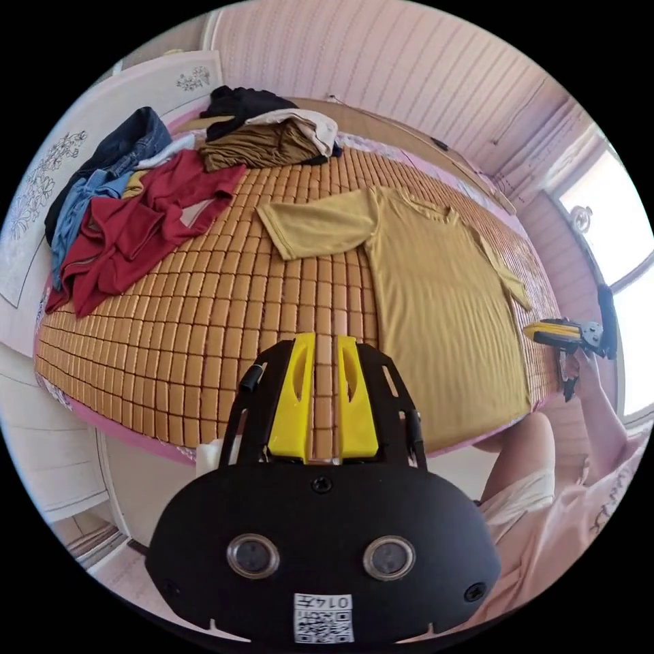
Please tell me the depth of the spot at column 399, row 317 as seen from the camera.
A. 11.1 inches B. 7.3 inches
A

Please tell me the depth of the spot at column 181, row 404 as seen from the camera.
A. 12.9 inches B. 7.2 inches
B

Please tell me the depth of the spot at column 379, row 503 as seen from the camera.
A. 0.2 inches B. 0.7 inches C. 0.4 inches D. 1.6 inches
D

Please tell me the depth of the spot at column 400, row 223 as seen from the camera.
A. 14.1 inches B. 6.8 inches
A

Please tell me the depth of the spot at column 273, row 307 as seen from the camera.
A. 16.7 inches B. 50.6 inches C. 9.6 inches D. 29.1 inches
C

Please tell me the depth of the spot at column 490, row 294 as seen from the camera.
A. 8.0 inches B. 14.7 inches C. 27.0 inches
B

